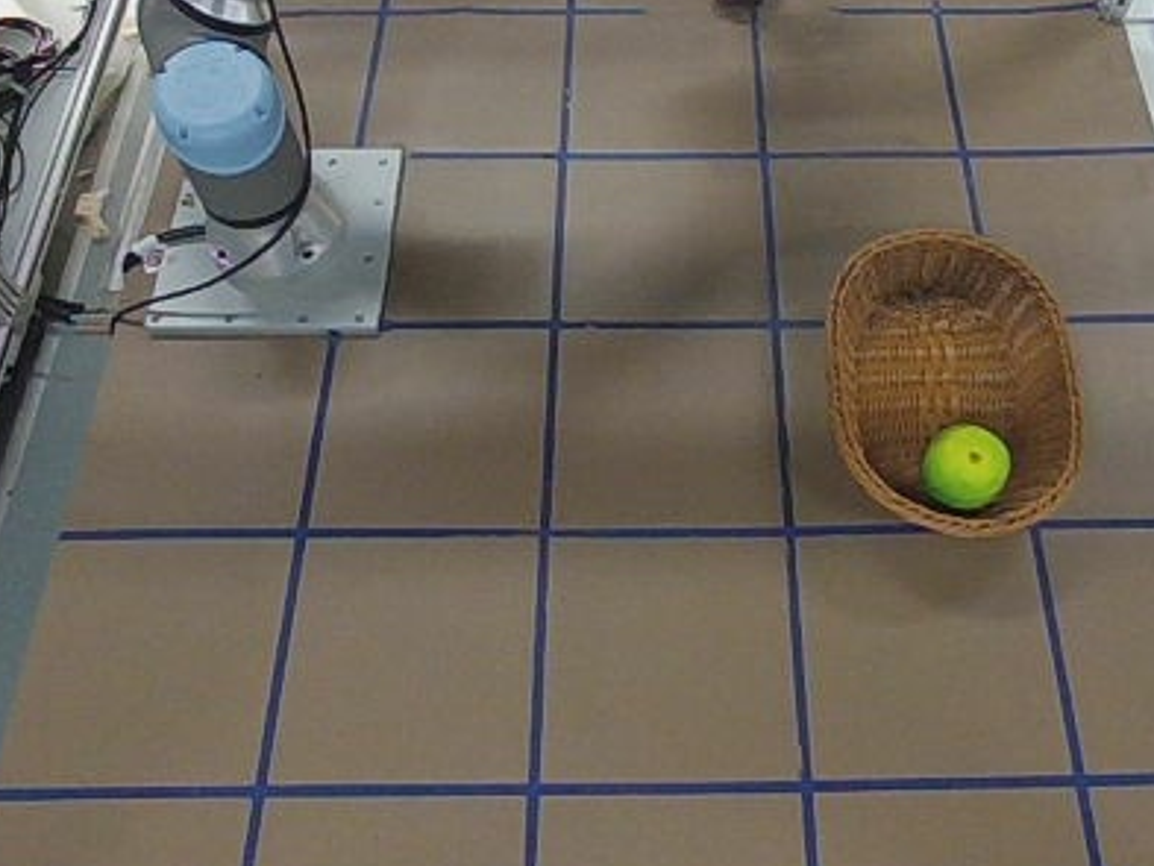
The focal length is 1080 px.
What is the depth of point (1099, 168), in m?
1.282
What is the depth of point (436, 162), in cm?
129.8
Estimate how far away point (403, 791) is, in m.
0.946
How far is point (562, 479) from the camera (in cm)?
109.0
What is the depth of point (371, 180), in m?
1.268
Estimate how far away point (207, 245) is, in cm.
119.7
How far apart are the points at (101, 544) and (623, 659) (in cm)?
52.4
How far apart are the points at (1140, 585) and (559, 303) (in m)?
0.654
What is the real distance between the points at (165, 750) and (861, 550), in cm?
66.2
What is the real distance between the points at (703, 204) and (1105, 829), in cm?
75.3
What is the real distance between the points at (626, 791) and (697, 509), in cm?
27.1
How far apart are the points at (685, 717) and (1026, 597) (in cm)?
34.2
